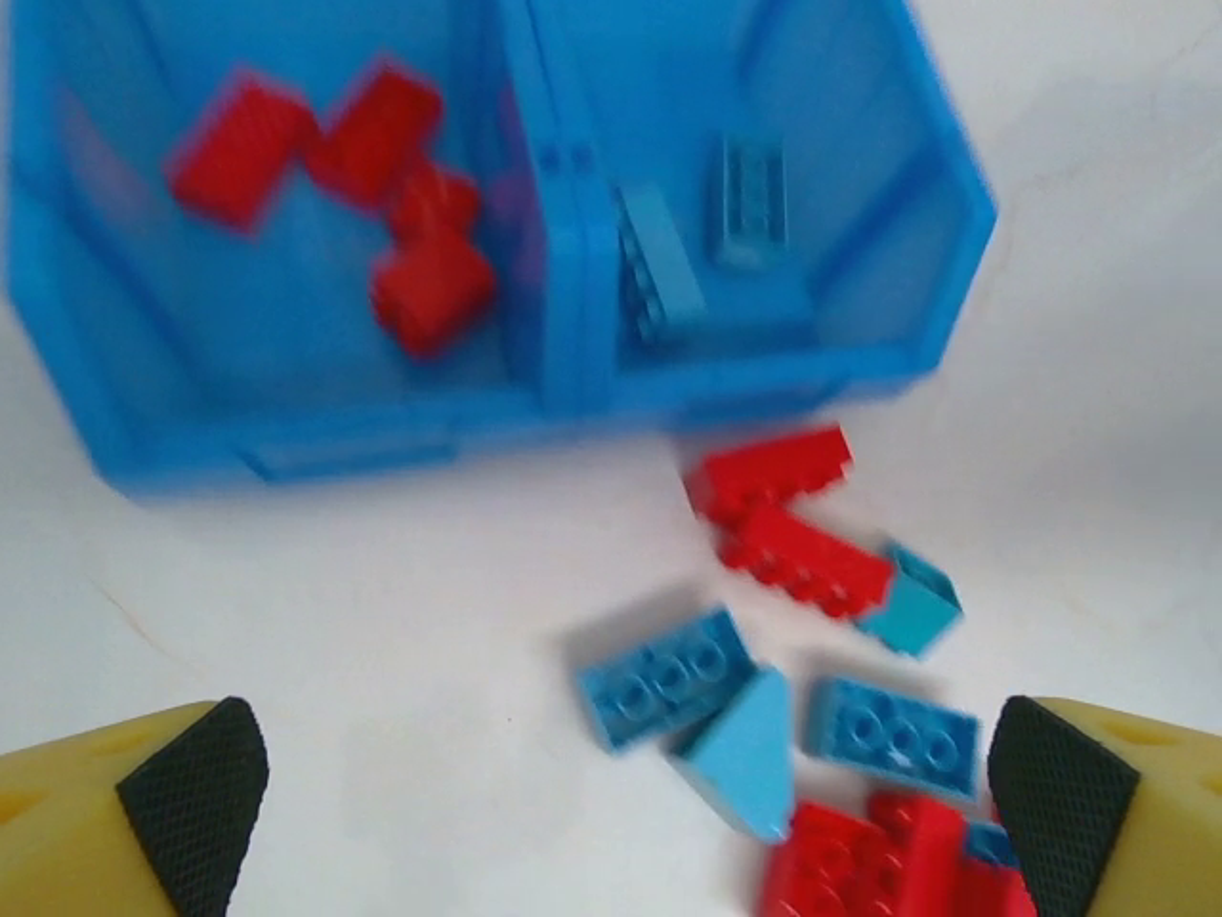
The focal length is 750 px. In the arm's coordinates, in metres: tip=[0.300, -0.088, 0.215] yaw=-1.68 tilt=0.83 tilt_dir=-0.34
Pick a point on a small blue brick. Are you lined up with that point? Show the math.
Small blue brick: pixel (902, 740)
Going straight down, the gripper lands at: (495, 735)
Gap right in the picture ≈ 0.156 m
Gap up in the picture ≈ -0.003 m
Picture right, in the arm's axes = (cos(yaw), sin(yaw)) = (cos(-1.68), sin(-1.68)) = (-0.109, -0.994)
Picture up, in the arm's axes = (-sin(yaw), cos(yaw)) = (0.994, -0.109)
Move = gap right * picture right + gap up * picture up = 0.156 * (-0.109, -0.994) + (-0.003) * (0.994, -0.109) = (-0.020, -0.155) m
Target = tip + move = (0.300, -0.088) + (-0.020, -0.155) = (0.280, -0.243) m
Distance to move = sqrt((-0.020)^2 + (-0.155)^2) = 0.156 m
Lined up (within 0.02 m)? 0.156 >= 0.02, so no
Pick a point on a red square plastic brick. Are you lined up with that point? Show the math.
Red square plastic brick: pixel (226, 172)
Going straight down, the gripper lands at: (495, 735)
Gap right in the picture ≈ -0.121 m
Gap up in the picture ≈ 0.217 m
Picture right, in the arm's axes = (cos(yaw), sin(yaw)) = (cos(-1.68), sin(-1.68)) = (-0.109, -0.994)
Picture up, in the arm's axes = (-sin(yaw), cos(yaw)) = (0.994, -0.109)
Move = gap right * picture right + gap up * picture up = -0.121 * (-0.109, -0.994) + 0.217 * (0.994, -0.109) = (0.229, 0.097) m
Target = tip + move = (0.300, -0.088) + (0.229, 0.097) = (0.529, 0.009) m
Distance to move = sqrt(0.229^2 + 0.097^2) = 0.249 m
Lined up (within 0.02 m)? 0.249 >= 0.02, so no
